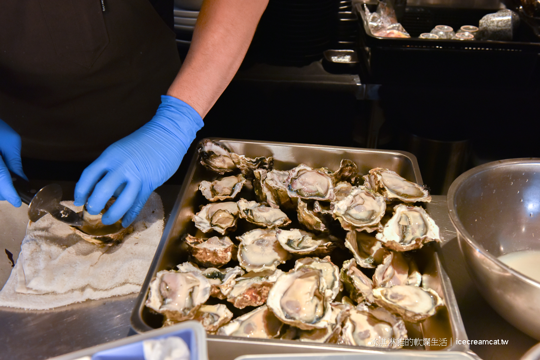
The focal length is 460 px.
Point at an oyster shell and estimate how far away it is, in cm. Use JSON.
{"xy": [408, 301], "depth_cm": 46.5}
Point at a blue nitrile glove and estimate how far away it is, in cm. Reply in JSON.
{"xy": [139, 163], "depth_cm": 58.4}
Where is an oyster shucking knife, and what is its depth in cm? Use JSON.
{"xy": [44, 201], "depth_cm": 56.8}
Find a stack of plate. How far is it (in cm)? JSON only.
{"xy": [184, 24], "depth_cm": 106.6}
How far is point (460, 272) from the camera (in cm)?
53.9
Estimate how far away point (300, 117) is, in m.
1.068
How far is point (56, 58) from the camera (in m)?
0.701
